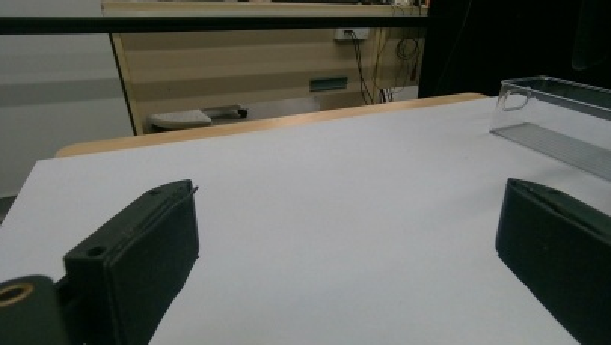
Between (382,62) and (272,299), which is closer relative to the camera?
(272,299)

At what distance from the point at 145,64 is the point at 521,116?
1306 mm

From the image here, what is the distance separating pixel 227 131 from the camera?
50.7cm

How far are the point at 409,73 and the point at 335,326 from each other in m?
1.83

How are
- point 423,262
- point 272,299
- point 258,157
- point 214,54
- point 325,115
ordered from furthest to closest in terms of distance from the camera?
point 214,54 → point 325,115 → point 258,157 → point 423,262 → point 272,299

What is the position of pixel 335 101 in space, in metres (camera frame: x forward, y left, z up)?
(1.744, -0.162, 0.378)

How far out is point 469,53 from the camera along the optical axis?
1.44 meters

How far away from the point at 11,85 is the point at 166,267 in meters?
1.46

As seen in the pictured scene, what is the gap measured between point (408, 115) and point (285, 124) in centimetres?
20.2

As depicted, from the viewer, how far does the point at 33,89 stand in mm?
1158

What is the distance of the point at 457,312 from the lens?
20.2 cm

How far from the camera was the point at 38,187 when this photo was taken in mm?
320

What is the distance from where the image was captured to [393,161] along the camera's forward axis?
1.264 feet

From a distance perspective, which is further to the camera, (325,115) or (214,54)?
(214,54)

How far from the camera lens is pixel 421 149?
0.41 metres

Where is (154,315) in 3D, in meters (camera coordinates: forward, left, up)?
(0.072, 0.033, -0.032)

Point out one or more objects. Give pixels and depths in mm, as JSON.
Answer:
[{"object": "tray", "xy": [564, 112], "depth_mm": 374}]

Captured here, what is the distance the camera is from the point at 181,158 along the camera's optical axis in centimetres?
38.0
